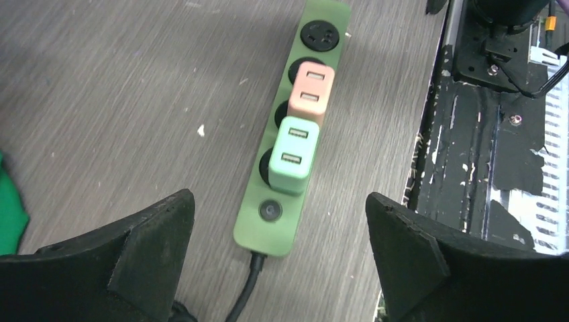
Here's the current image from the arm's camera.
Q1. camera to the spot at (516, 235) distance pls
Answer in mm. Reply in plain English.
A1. The camera sees the spot at (516, 235) at a depth of 240 millimeters.

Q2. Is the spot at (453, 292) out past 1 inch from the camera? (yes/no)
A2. yes

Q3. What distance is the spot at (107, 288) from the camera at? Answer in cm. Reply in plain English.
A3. The spot at (107, 288) lies at roughly 7.7 centimeters from the camera.

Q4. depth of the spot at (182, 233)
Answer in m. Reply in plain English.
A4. The spot at (182, 233) is at a depth of 0.132 meters.

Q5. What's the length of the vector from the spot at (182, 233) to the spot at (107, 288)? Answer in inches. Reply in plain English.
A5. The distance from the spot at (182, 233) to the spot at (107, 288) is 2.2 inches.

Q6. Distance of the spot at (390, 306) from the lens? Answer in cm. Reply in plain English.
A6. The spot at (390, 306) sits 11.7 centimeters from the camera.

